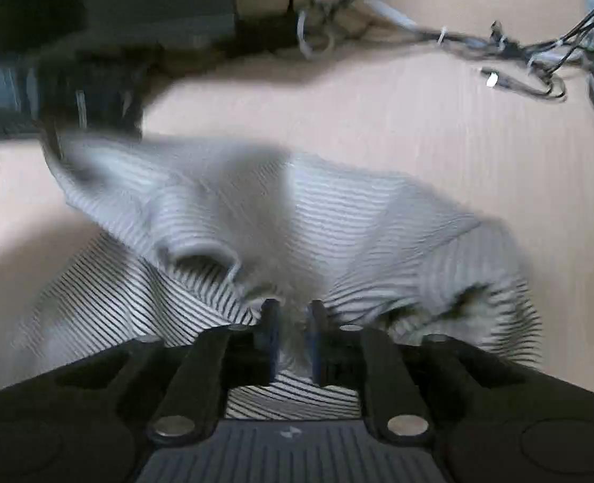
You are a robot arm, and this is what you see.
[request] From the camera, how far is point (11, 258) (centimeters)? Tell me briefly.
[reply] Along the camera's viewing axis, point (11, 258) is 31.2 centimeters out.
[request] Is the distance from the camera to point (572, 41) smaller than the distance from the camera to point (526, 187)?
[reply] No.
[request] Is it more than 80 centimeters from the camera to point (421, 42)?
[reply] No.
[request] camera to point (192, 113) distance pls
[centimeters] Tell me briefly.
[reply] Seen from the camera, point (192, 113) lies at a depth of 40.7 centimeters.
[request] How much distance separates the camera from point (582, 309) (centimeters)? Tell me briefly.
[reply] In this image, the depth of point (582, 309) is roughly 20.7 centimeters.
